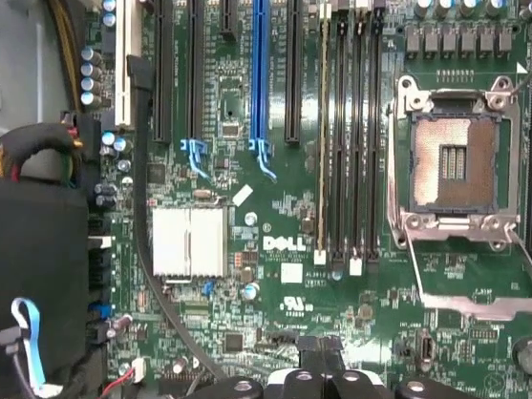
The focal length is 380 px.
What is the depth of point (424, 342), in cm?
21.9
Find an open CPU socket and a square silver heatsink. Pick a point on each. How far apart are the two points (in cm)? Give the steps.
Open CPU socket: at (454, 163), depth ~ 22.3 cm
Square silver heatsink: at (189, 241), depth ~ 23.0 cm
Difference in the image plane ~ 16.6 cm
Depth difference = 23.0 - 22.3 = 0.7 cm
Straight-line distance = sqrt(difference in the image plane**2 + depth difference**2) = sqrt(16.6**2 + 0.7**2) = 16.6 cm
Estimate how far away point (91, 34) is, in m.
0.239
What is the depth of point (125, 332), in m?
0.245
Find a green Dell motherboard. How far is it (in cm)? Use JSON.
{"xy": [299, 286], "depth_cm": 23.5}
